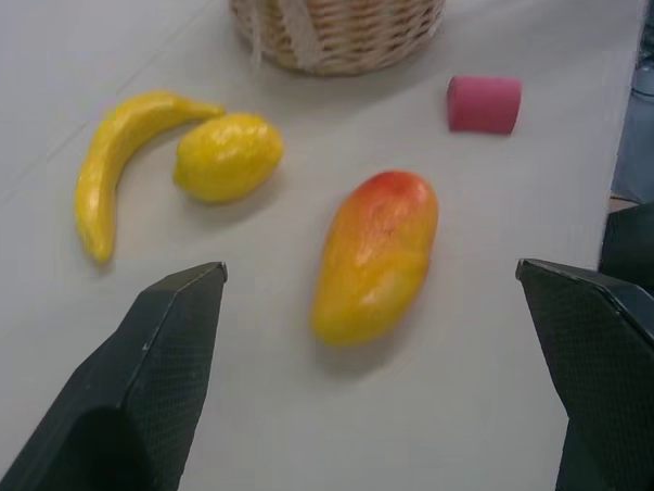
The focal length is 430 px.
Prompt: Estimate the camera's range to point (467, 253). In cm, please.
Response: Its depth is about 24.7cm.

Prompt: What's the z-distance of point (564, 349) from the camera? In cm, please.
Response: It's roughly 8.3cm from the lens.

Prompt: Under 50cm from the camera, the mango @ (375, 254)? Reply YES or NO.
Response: YES

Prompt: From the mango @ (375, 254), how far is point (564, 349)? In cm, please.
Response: Straight line: 13.4cm.

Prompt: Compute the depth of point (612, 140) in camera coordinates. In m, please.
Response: I'd estimate 0.296m.

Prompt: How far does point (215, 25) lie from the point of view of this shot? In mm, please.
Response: I'd say 388mm.

